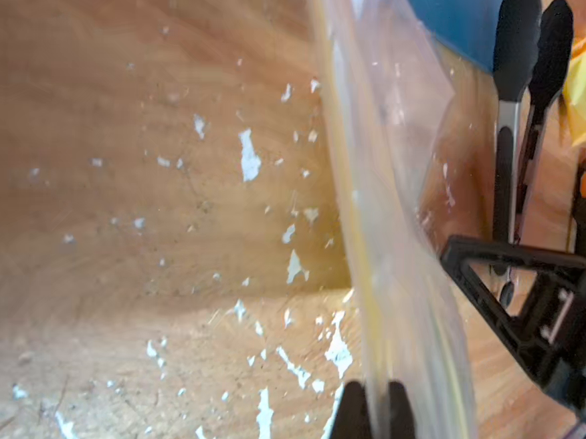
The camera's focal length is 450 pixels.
I want to know how far pixel (118,182) is from the camera. Answer: 15.5 cm.
Need depth of pixel (68,375) from the camera. Answer: 15.4 cm.
Depth of pixel (40,98) from the viewer? Answer: 13.8 cm.
Depth check: which is nearer the camera, pixel (485,401) or pixel (184,228)? Answer: Pixel (184,228).
How far away from the viewer does pixel (293,198) sit? Answer: 20.5 cm.
From this vantage point, how far off is pixel (243,271)? Answer: 19.2 cm.
